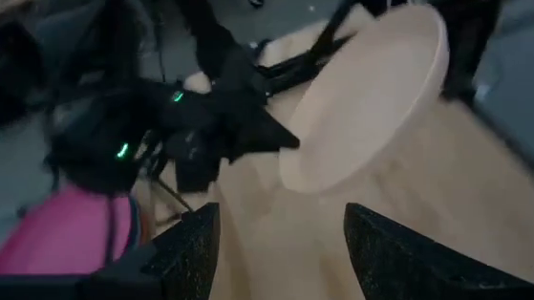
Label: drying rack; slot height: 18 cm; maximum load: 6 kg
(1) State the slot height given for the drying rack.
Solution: 18 cm
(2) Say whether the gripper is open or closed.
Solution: The gripper is open.
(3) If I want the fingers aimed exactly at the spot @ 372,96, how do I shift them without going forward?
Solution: 9.5 cm to the right and 1.7 cm up should do it.
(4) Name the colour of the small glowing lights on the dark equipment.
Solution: Green
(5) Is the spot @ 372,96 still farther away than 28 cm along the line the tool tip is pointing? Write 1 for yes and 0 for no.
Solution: 0
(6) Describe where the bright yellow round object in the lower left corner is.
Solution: The round object in the lower left corner is pink, not yellow.
